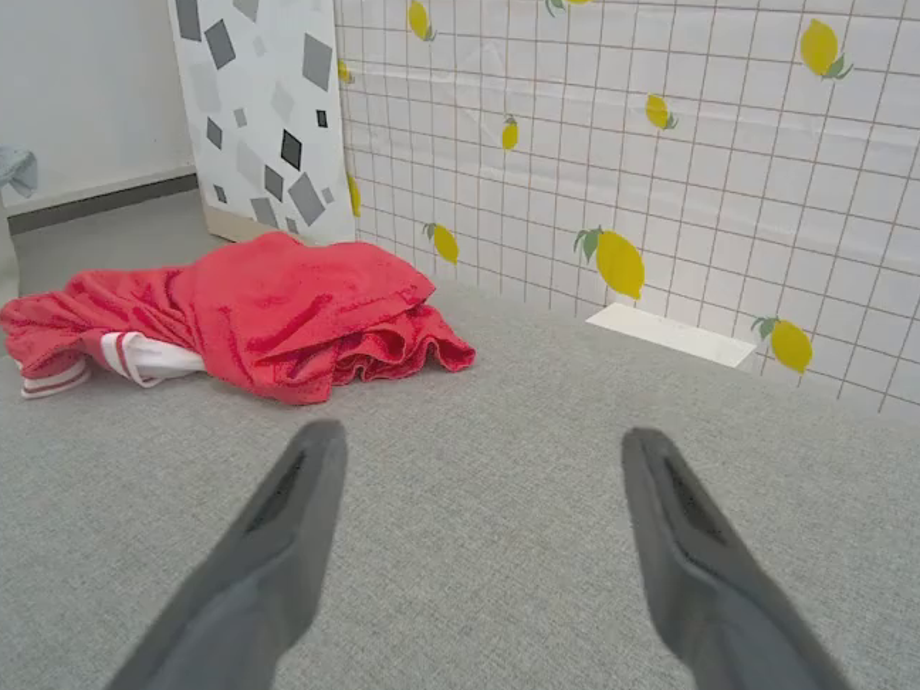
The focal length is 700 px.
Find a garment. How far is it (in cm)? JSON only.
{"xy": [303, 320], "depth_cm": 39.3}
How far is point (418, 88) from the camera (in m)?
1.104
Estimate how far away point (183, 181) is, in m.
2.029
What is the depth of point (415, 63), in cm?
108.7
